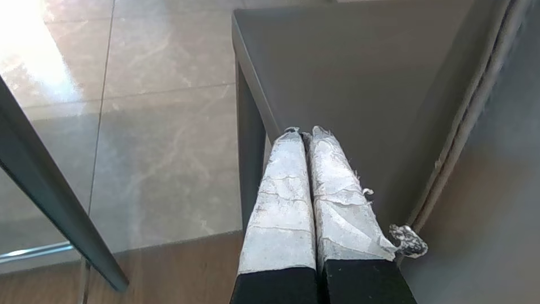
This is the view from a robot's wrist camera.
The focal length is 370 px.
Input: What's the distance to the spot at pixel 39,175 from the camera position?
Output: ~47 cm.
Input: I want to know how far the spot at pixel 92,96 is from the camera.
Output: ~124 cm.
Input: Depth to the spot at pixel 93,9, please.
Output: ~165 cm.
Input: Which is farther away in this picture, the spot at pixel 70,12 or the spot at pixel 93,132?
Output: The spot at pixel 70,12.
Input: Which of these two is further from the camera: the spot at pixel 35,59, the spot at pixel 126,201?
Output: The spot at pixel 35,59.
